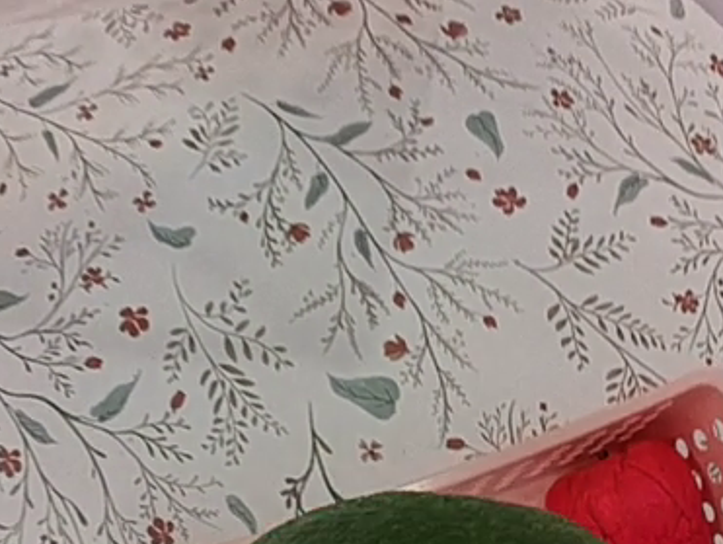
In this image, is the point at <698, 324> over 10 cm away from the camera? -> yep
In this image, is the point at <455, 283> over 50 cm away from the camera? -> nope
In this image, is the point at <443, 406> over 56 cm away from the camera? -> nope
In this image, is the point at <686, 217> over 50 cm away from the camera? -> nope
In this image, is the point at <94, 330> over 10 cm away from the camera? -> yep
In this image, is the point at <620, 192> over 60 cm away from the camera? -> nope
